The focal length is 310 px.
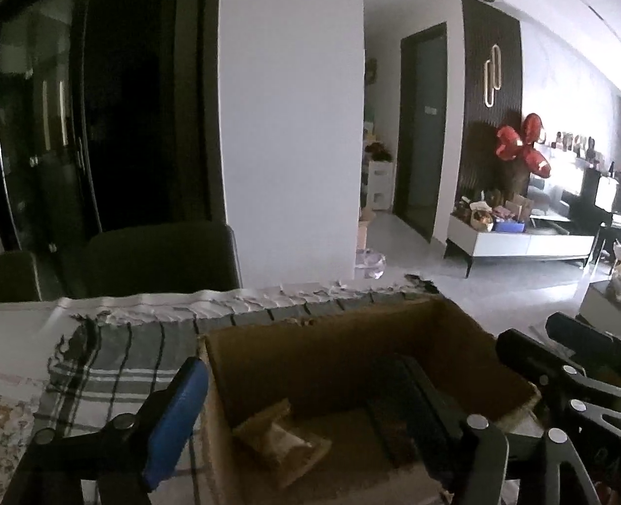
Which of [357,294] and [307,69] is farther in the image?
[307,69]

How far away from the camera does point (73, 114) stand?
39.86 inches

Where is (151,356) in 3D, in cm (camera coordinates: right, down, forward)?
(-23.8, 15.1, 39.0)

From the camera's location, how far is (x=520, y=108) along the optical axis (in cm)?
195.6

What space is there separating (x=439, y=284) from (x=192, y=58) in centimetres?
202.3

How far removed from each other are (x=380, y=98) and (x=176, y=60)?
9.776ft

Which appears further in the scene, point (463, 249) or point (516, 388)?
point (463, 249)

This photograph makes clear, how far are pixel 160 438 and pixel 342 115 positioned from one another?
1.29 m

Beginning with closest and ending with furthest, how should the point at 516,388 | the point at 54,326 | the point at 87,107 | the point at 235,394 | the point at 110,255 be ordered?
the point at 516,388 → the point at 235,394 → the point at 54,326 → the point at 110,255 → the point at 87,107

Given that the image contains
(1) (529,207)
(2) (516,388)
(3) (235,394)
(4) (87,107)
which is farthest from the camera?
(1) (529,207)

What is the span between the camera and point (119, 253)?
57.6cm

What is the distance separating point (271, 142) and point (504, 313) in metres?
1.75

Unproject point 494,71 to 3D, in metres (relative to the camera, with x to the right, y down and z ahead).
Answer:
(1.422, -1.444, 1.739)

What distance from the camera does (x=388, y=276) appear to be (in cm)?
210.6

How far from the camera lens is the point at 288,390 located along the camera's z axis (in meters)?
0.27

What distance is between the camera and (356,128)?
1.22m

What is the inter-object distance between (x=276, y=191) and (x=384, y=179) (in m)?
2.40

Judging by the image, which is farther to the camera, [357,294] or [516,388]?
[357,294]

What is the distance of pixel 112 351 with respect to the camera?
1.278 ft

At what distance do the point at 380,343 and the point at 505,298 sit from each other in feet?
6.84

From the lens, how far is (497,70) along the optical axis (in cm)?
174.9

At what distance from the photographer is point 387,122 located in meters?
3.39

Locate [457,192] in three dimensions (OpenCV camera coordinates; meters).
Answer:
(1.188, -0.506, 2.247)
